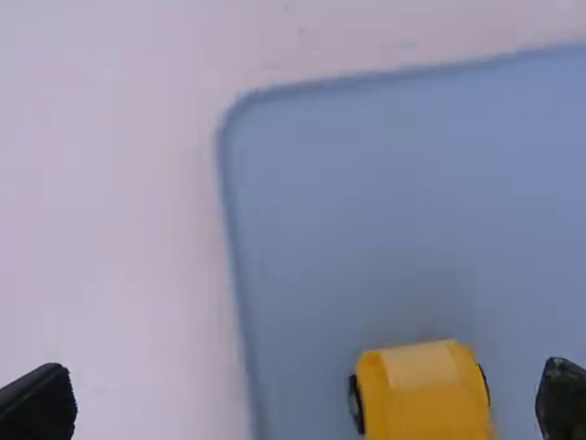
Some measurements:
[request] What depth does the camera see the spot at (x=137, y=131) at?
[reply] 27.9 cm
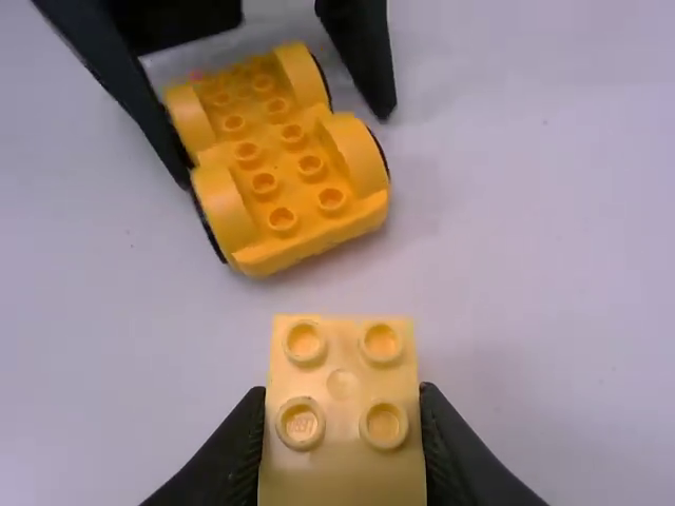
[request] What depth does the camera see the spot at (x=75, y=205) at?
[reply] 16.7 cm
